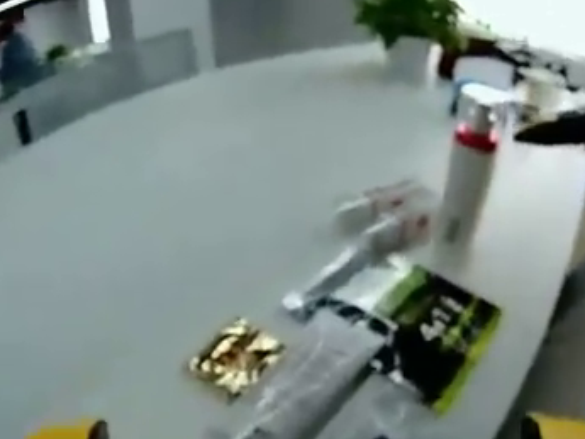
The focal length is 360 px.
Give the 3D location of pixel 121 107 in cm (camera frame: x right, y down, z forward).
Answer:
(-49.9, -34.3, 94.2)

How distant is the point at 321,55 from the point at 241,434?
141.6cm

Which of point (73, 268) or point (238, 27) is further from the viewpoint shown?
point (238, 27)

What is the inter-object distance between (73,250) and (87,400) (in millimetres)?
224

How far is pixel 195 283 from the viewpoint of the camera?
1.076ft

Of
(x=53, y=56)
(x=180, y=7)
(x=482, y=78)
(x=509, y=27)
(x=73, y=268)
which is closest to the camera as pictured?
(x=73, y=268)

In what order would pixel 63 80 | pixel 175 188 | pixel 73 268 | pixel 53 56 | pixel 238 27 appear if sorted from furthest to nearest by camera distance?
pixel 53 56 > pixel 238 27 > pixel 63 80 > pixel 175 188 > pixel 73 268

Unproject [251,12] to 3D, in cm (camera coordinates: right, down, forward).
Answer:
(-37.1, -188.9, 287.1)

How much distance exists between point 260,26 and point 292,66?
7.076ft

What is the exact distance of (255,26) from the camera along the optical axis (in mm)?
2939

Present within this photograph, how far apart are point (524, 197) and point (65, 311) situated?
0.58m

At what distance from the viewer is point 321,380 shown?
0.22 meters

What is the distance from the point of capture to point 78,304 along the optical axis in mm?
314

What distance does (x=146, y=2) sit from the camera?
2138mm

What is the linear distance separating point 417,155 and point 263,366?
0.41 m

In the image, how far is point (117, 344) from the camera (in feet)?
0.89

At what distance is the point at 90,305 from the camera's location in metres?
0.31

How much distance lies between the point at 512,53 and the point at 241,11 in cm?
250.2

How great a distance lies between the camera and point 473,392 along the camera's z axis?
0.22 meters

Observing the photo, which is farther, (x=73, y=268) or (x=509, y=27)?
(x=509, y=27)

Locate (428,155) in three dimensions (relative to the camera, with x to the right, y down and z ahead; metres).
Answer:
(0.211, -0.106, 0.533)

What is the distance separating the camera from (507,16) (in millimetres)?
1637

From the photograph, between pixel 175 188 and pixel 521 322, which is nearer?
pixel 521 322
